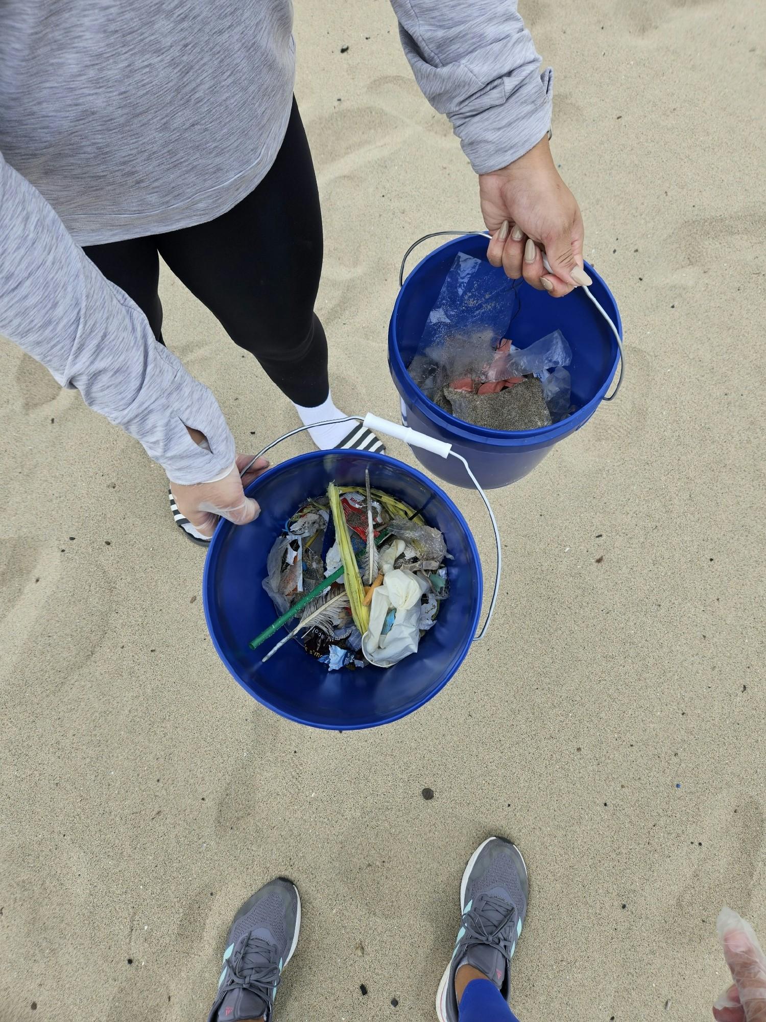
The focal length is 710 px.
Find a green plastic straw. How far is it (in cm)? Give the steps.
Pixel: (307, 599)
Opposite edges: (250, 648), (417, 511)
Span in pixels = sqrt((417 - 250)**2 + (648 - 511)**2) = 216 px
True span ~ 22.6 cm
Depth = focal length * true span / span in pixels = 710 * 22.6 / 216 = 74.3 cm
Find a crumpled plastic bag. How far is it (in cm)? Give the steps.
Pixel: (470, 303)
Opposite edges: (421, 351), (501, 270)
Span in pixels = sqrt((501 - 421)**2 + (351 - 270)**2) = 114 px
True span ~ 13.2 cm
Depth = focal length * true span / span in pixels = 710 * 13.2 / 114 = 82.2 cm
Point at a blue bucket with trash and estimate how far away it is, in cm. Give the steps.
Pixel: (257, 608)
Opposite edges: (279, 712), (423, 436)
Span in pixels = sqrt((423 - 279)**2 + (712 - 436)**2) = 311 px
True span ~ 32.1 cm
Depth = focal length * true span / span in pixels = 710 * 32.1 / 311 = 73.3 cm
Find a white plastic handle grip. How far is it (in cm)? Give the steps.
Pixel: (406, 435)
Opposite edges: (364, 418), (449, 450)
Span in pixels = sqrt((449 - 364)**2 + (450 - 418)**2) = 91 px
True span ~ 8.2 cm
Depth = focal length * true span / span in pixels = 710 * 8.2 / 91 = 64.0 cm
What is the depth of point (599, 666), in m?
0.917
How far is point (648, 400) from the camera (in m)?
0.996
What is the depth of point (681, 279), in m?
1.044
